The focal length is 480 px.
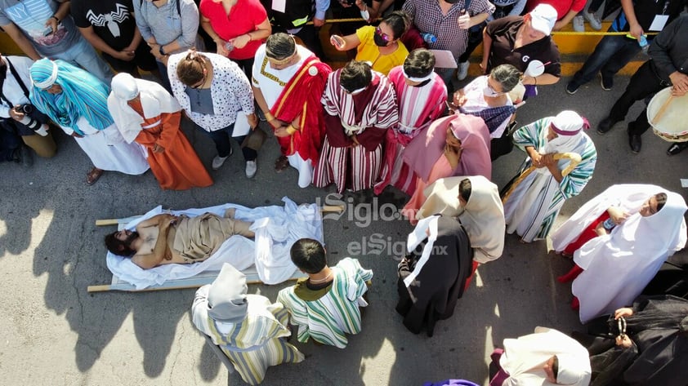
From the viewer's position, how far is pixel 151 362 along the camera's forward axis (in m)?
4.20

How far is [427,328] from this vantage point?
412cm

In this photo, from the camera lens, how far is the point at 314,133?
443 cm

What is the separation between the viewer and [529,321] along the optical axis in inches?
169

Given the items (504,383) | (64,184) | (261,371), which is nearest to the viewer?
(504,383)

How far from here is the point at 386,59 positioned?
169 inches

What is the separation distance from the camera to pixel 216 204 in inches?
197

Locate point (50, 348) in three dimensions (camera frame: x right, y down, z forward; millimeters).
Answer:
(-2655, 1403, 4297)

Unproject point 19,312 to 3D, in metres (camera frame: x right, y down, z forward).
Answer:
(-3.05, 1.12, 4.46)

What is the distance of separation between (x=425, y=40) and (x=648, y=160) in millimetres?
2778

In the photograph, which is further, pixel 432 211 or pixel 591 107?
pixel 591 107

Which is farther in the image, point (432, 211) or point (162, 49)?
point (162, 49)

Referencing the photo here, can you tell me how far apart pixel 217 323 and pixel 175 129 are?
6.70 ft

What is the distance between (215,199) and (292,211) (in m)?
0.90

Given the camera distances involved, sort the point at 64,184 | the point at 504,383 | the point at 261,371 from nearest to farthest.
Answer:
the point at 504,383 → the point at 261,371 → the point at 64,184

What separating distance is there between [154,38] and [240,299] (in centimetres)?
285

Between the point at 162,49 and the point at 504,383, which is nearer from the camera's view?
the point at 504,383

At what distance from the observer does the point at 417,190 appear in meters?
4.27

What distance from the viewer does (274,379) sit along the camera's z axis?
4.11 m

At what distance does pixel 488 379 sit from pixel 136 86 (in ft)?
12.7

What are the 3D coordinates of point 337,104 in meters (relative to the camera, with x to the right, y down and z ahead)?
(-0.06, -0.72, 3.87)

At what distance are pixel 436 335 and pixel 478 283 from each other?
25.4 inches

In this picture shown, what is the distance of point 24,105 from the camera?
15.2ft
